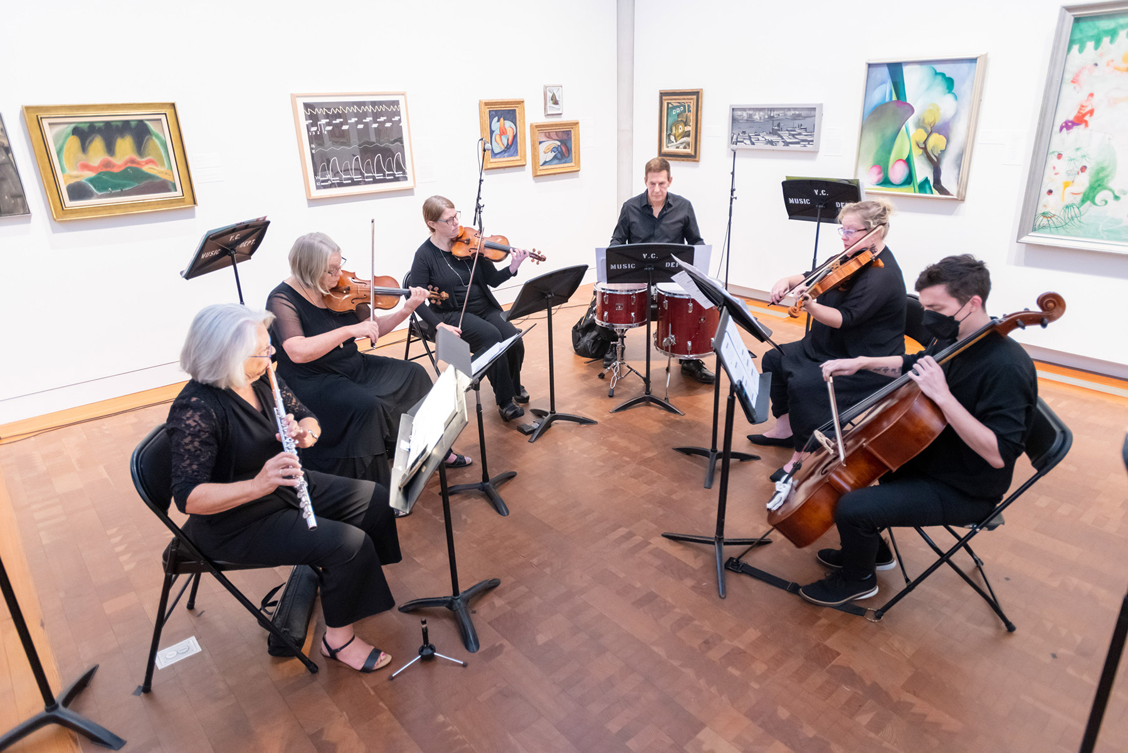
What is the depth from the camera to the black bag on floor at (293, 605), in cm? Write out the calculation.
Edges: (305, 565), (281, 656)
Actual size parallel to the image plane ≈ 39.8 cm
Size in the image = √((305 - 281)² + (656 - 565)²) = 94 px
Focal length ≈ 680 px
Distance from the camera = focal length · actual size / size in the image = 680 · 39.8 / 94 = 287.9 cm
